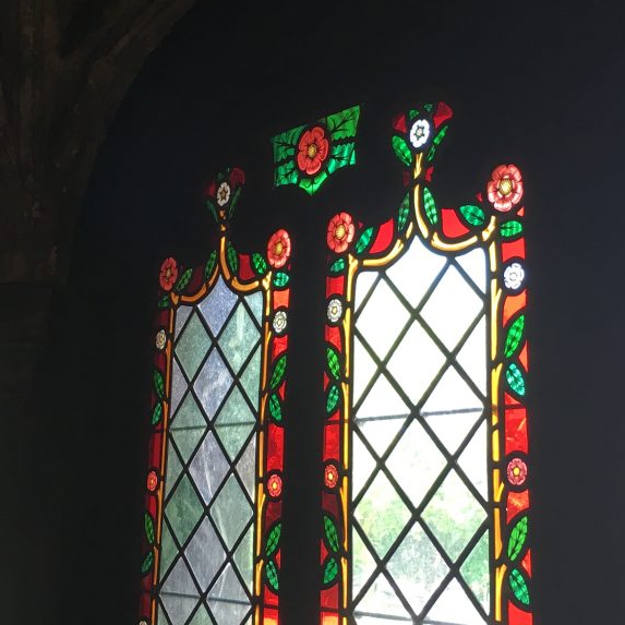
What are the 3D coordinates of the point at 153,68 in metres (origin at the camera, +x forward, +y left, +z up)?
(4.17, 0.59, 0.91)

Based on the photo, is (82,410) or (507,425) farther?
(82,410)

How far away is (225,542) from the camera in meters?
3.55

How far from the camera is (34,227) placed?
14.1 ft

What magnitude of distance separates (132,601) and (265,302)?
3.77 feet

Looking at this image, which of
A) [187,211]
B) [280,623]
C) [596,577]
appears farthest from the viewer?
[187,211]

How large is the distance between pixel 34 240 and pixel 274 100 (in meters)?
1.24

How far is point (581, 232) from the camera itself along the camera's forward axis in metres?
2.69

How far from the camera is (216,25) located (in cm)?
393

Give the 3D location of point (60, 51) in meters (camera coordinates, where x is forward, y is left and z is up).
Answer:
(4.07, 0.92, 0.95)

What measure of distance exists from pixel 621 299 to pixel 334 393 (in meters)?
0.95

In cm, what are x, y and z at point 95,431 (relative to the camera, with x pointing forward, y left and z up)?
(412, 79, -43)

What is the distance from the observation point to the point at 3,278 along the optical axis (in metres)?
4.35

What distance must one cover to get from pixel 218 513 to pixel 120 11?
177cm

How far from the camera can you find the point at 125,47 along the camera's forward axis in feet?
13.3

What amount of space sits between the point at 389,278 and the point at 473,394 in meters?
0.45

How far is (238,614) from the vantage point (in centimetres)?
347

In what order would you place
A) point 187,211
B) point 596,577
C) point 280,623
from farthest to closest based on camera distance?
point 187,211
point 280,623
point 596,577

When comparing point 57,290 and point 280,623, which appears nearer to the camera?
point 280,623

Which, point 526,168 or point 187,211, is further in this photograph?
point 187,211

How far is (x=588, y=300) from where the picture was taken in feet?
8.70

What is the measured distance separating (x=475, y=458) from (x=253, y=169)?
4.27 feet

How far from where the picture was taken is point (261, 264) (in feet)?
11.7
